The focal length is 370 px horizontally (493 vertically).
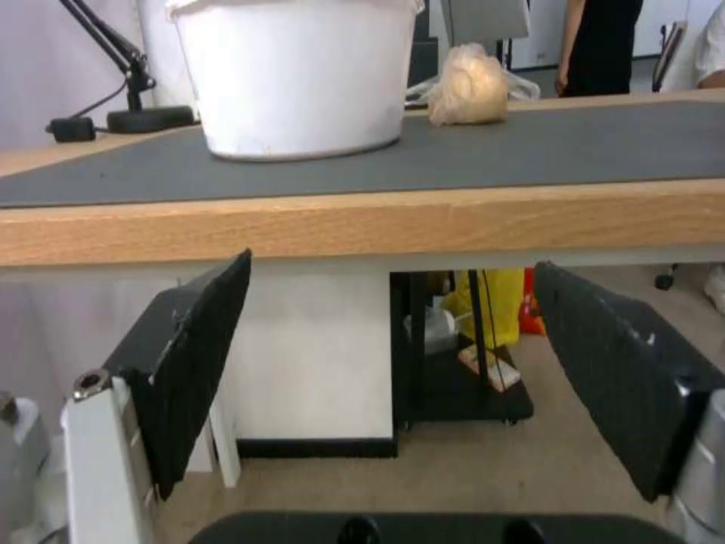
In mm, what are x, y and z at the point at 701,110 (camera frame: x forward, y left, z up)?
(432, -406, 144)

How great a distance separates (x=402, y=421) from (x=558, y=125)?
882 mm

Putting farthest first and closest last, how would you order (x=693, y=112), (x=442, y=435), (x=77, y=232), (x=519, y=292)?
1. (x=519, y=292)
2. (x=442, y=435)
3. (x=693, y=112)
4. (x=77, y=232)

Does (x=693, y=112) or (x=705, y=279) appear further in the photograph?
(x=705, y=279)

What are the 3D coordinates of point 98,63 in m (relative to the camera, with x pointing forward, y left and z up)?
(0.797, 0.579, 0.344)

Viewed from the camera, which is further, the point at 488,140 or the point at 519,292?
the point at 519,292

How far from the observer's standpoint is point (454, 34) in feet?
6.365

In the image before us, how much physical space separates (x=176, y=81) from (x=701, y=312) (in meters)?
2.166

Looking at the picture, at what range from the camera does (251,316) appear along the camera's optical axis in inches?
39.95

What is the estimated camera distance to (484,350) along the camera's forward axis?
3.943 ft

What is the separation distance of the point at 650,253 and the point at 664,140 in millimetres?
153

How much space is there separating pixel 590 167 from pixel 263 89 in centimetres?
23.5

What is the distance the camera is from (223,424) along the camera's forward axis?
3.436ft

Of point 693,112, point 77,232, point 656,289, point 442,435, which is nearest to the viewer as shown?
point 77,232

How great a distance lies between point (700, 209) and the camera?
197 mm

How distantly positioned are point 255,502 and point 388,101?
98.3cm

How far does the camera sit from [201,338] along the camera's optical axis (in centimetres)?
9.6

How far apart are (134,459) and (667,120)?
522mm

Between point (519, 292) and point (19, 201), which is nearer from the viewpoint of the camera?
point (19, 201)

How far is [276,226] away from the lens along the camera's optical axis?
0.211 metres

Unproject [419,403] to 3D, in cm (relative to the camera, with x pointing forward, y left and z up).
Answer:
(118.6, -18.7, -31.6)

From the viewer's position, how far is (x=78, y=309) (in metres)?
1.021

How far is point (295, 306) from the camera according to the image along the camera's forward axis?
100.5 centimetres
